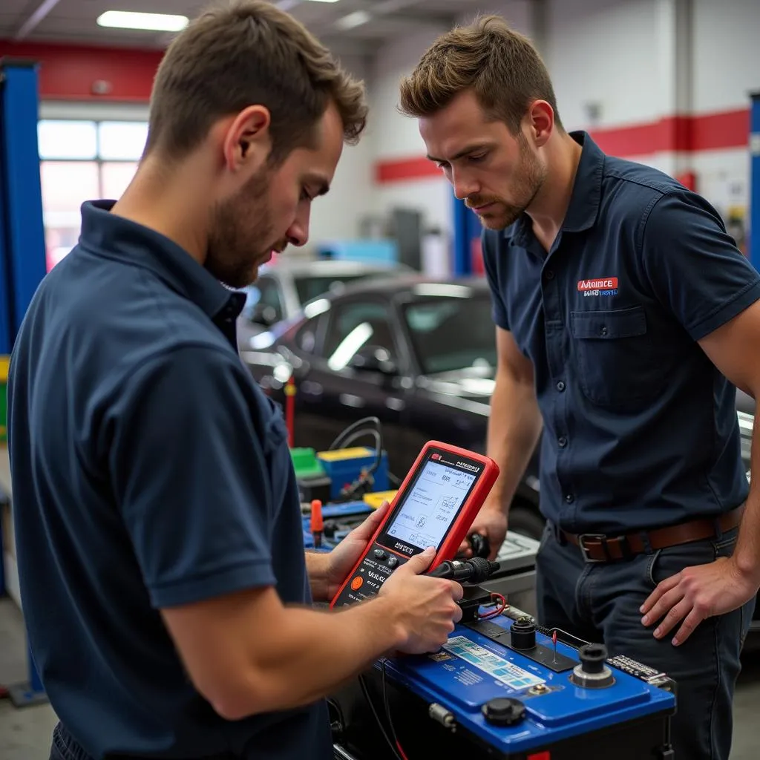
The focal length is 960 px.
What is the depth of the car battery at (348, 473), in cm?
292.2
